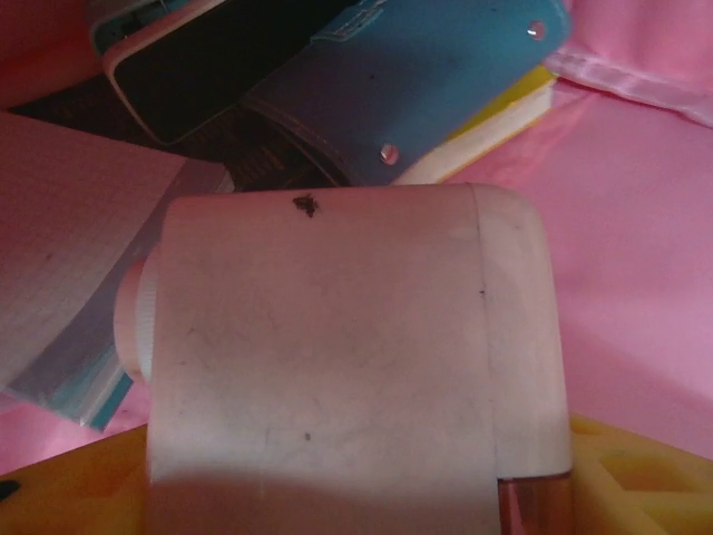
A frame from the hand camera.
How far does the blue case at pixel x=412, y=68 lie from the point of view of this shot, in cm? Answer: 15.7 cm
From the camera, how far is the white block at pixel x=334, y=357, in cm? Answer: 6.4 cm
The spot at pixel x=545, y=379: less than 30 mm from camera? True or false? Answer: false
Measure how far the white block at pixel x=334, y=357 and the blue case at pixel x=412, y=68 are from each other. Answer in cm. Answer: 12.8 cm
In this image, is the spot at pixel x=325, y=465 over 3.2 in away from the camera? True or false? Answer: false
